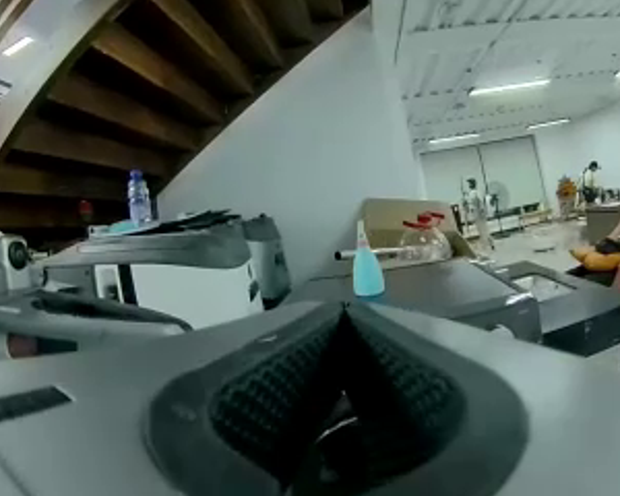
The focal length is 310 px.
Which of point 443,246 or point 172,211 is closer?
point 443,246

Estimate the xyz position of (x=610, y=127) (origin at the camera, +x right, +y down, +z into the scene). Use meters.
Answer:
(4.837, -1.583, 3.384)

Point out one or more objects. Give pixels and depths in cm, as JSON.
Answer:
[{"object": "bottle", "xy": [366, 267], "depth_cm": 86.3}]

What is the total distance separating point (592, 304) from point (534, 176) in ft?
17.057

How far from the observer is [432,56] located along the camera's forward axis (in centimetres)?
280.6

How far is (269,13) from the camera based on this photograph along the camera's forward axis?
4.805ft

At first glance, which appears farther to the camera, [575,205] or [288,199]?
[575,205]

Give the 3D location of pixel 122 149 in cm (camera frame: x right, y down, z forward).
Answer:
(-112.6, -51.3, 167.4)

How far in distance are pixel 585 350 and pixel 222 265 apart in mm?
1275

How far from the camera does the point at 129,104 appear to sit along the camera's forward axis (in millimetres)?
1392

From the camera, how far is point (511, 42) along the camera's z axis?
2300 millimetres

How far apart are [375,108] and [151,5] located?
1.550 meters

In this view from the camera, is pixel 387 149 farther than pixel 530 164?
No

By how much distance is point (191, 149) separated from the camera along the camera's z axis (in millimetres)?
2066

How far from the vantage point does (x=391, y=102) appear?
2.094m

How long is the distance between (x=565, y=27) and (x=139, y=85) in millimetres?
3898

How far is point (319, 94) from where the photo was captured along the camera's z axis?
1.971 metres

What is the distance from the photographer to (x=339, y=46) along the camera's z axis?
1897mm
